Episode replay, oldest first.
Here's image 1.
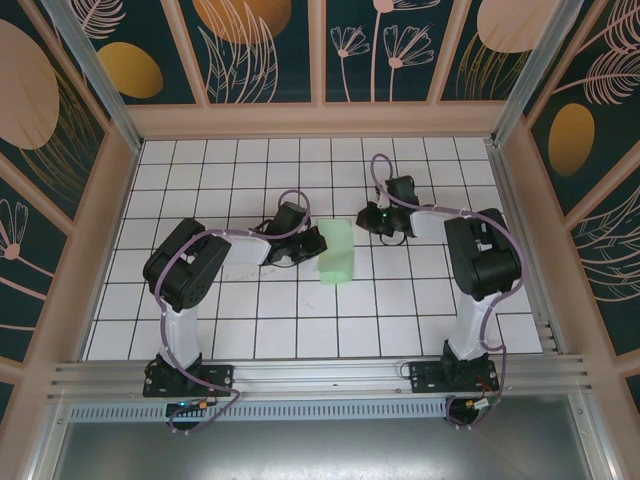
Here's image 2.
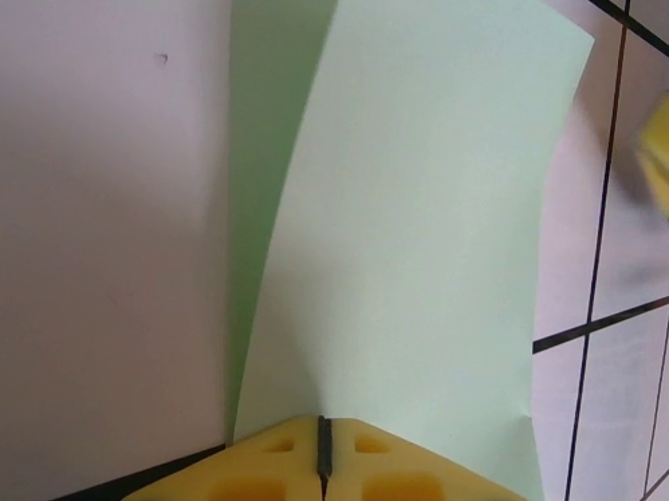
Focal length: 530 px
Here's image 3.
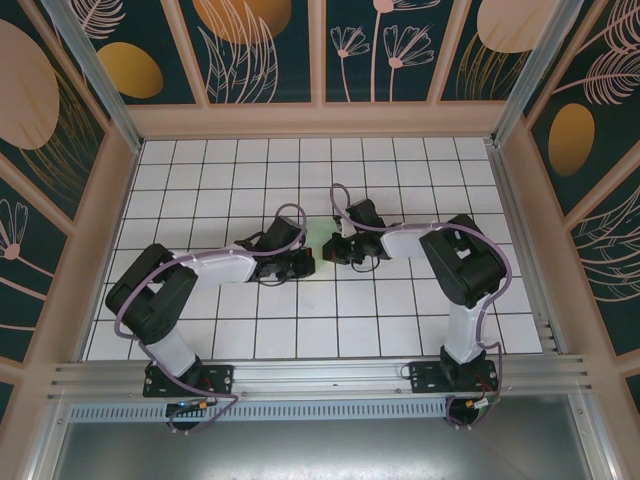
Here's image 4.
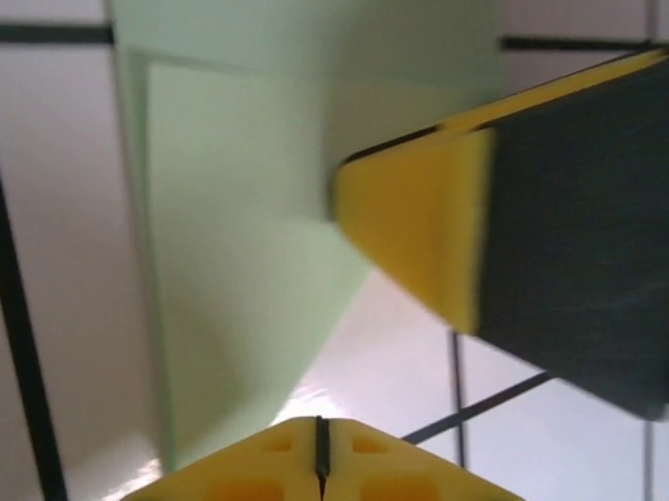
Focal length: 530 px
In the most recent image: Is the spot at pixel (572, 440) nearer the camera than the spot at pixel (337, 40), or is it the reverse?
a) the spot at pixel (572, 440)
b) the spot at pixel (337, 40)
b) the spot at pixel (337, 40)
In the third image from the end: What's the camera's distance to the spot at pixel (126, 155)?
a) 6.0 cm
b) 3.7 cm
a) 6.0 cm
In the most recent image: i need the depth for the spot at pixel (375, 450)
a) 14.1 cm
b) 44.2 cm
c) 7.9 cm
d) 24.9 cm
c) 7.9 cm
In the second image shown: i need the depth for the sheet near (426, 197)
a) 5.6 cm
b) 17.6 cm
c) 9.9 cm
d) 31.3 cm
c) 9.9 cm
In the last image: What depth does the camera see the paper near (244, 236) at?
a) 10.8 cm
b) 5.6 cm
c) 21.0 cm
a) 10.8 cm
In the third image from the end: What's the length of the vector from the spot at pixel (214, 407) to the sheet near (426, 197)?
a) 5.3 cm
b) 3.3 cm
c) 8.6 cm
a) 5.3 cm
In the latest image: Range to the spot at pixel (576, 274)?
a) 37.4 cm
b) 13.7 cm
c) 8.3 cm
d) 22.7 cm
c) 8.3 cm
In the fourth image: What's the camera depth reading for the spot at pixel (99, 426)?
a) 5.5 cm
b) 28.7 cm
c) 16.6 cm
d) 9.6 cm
d) 9.6 cm
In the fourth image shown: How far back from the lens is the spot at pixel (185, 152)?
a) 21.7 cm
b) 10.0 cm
b) 10.0 cm
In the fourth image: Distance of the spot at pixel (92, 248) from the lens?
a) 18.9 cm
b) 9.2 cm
b) 9.2 cm
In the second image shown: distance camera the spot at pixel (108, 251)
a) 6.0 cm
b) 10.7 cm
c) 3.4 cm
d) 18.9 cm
a) 6.0 cm
